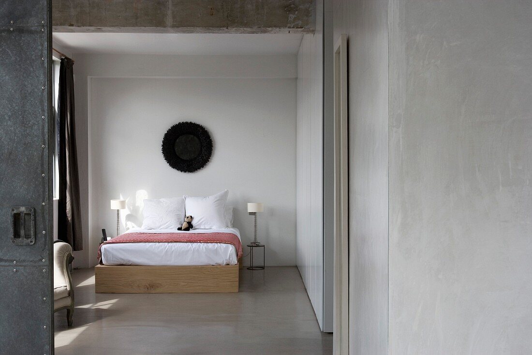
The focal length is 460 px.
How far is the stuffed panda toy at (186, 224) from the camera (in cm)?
628.9
